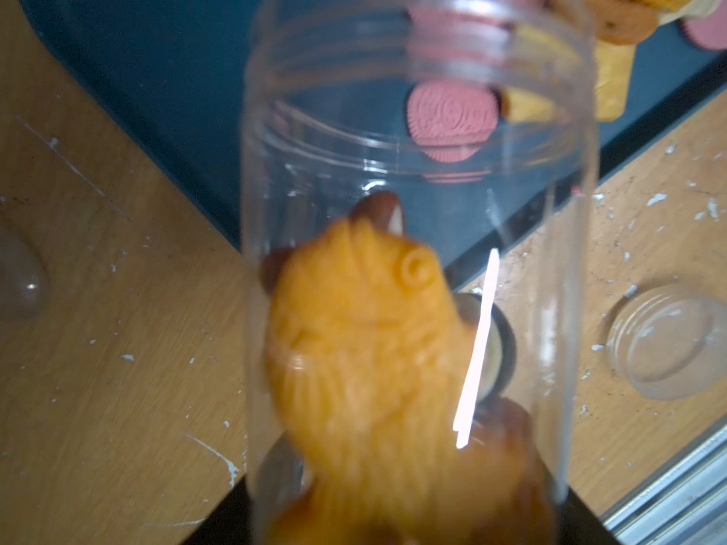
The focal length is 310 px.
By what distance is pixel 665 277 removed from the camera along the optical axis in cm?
16.1

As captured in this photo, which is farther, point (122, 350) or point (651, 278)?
point (122, 350)

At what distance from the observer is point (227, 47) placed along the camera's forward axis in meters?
0.142

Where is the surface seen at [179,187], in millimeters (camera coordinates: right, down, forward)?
(-84, -37, 152)

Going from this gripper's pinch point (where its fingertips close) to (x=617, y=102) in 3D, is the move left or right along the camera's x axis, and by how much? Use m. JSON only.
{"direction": "right", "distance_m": 0.104}

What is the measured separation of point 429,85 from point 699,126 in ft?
0.451

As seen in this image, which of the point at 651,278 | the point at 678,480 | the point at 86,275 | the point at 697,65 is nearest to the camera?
the point at 697,65

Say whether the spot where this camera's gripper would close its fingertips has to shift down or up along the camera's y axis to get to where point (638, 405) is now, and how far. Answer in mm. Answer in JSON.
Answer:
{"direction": "down", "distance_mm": 34}

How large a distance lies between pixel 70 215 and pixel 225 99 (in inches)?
3.99

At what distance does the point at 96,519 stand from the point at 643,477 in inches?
16.13

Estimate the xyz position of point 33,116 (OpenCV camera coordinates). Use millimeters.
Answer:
(-151, -68, 160)

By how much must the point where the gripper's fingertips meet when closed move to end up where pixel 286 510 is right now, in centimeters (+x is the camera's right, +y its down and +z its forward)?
(-2.5, -0.8, -3.3)

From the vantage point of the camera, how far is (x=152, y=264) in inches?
7.05

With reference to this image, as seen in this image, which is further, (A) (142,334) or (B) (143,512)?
(B) (143,512)

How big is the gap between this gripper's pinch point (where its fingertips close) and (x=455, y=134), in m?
0.128

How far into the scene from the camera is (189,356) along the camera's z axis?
197mm

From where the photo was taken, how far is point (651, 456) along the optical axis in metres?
0.202

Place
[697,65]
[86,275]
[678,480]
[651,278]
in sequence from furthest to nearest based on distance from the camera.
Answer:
[678,480] → [86,275] → [651,278] → [697,65]

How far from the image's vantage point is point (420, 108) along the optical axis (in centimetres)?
14.1

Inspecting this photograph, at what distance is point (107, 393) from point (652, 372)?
0.348 metres

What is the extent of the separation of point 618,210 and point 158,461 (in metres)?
0.325

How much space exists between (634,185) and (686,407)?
158 mm

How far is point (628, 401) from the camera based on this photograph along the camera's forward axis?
0.618 feet

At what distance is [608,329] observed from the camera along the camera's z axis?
17.3 centimetres

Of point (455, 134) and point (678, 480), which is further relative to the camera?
point (678, 480)

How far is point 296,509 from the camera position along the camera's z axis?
59mm

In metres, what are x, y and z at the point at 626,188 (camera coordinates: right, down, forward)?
(0.139, -0.042, 0.148)
